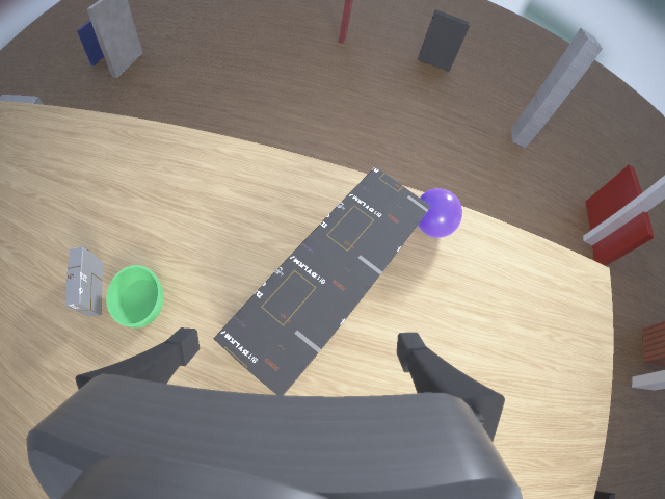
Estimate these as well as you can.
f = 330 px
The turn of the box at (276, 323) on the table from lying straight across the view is 52°.
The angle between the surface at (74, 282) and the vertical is 90°.
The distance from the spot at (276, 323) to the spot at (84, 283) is 8.7 in.
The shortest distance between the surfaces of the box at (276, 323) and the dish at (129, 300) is 3.3 in.
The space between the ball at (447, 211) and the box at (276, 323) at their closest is 0.6 in.
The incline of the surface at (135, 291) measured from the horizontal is 0°.
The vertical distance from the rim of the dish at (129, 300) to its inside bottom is 0.9 in.
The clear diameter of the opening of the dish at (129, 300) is 2.4 in.
